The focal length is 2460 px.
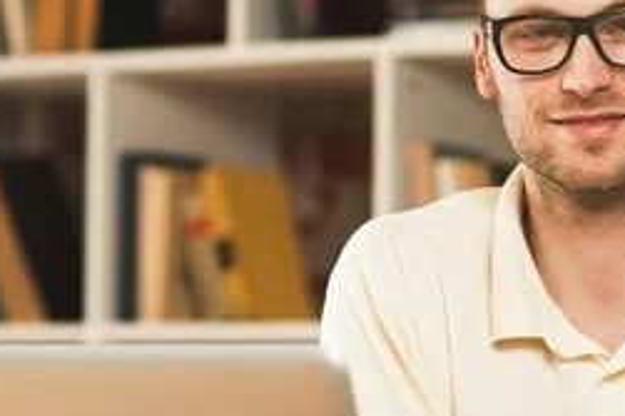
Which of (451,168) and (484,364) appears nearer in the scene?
(484,364)

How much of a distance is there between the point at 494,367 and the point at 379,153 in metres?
1.19

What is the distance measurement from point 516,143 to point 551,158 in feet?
0.13

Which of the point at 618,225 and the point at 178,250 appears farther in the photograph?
the point at 178,250

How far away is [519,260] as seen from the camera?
2.40 metres

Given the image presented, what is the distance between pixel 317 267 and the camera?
156 inches

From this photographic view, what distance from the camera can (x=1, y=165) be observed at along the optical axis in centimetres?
393

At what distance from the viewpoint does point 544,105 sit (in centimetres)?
237

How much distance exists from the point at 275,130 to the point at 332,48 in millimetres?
504

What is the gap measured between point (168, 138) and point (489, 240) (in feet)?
4.73

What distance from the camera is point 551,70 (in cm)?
236

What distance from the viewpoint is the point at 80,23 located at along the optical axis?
12.5 feet

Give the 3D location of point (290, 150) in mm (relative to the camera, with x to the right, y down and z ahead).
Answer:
(-37, -94, 4037)

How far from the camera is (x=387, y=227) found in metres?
2.45

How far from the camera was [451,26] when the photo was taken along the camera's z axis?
351 centimetres

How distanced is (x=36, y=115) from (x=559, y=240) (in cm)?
187

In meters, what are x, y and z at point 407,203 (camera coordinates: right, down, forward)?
(0.14, -0.01, 3.54)

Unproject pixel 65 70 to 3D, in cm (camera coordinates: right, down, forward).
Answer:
(-37, -21, 374)

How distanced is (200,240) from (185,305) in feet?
0.34

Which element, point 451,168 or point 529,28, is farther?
point 451,168

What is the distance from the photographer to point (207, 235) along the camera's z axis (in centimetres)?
369
